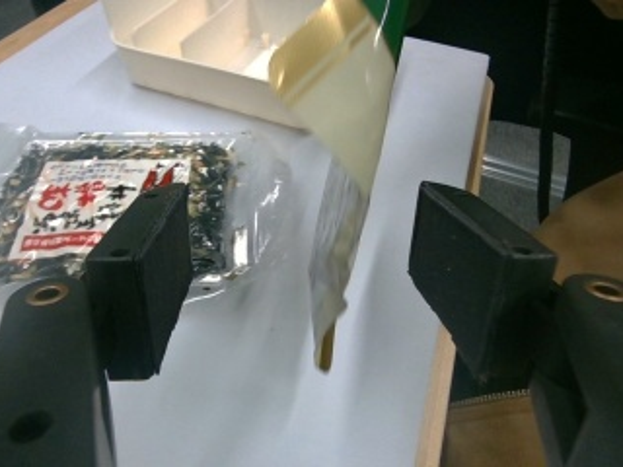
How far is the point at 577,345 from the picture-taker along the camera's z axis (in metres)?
0.069

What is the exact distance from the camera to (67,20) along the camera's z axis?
0.516m

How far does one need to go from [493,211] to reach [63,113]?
42.8 centimetres

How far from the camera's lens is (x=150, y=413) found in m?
0.234

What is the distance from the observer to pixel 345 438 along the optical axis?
23.8 cm

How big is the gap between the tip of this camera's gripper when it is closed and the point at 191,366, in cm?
18.3

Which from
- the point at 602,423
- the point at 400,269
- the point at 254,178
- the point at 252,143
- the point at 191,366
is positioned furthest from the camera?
the point at 252,143

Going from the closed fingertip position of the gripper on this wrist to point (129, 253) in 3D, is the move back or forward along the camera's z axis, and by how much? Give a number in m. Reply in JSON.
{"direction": "back", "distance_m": 0.034}

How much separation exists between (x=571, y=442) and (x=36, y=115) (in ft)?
1.543

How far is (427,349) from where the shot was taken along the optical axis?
27.6 centimetres

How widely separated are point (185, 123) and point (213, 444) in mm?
287

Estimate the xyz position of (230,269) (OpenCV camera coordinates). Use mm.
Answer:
(-56, 25, 288)

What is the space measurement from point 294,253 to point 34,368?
10.26 inches

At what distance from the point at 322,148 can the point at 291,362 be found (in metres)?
0.204

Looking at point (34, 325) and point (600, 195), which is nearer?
point (34, 325)

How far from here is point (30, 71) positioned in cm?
43.6

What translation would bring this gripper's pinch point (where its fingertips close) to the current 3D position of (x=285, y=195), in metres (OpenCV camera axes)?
(-0.018, -0.027, 0.239)

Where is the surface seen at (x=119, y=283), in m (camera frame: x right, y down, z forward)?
(-0.035, 0.009, 0.073)

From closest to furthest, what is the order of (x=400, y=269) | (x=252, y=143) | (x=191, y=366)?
(x=191, y=366) < (x=400, y=269) < (x=252, y=143)

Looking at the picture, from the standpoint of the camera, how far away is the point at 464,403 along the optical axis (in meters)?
0.269

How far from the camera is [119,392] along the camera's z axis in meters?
0.239

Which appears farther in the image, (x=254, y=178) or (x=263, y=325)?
(x=254, y=178)

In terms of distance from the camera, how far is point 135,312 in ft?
0.247

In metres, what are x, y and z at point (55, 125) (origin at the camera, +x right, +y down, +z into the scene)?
(-0.244, -0.103, 0.382)

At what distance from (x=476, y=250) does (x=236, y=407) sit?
0.199m

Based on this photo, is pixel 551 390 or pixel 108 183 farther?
pixel 108 183

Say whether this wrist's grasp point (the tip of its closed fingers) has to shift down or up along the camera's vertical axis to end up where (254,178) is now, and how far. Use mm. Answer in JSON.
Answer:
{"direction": "up", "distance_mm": 41}
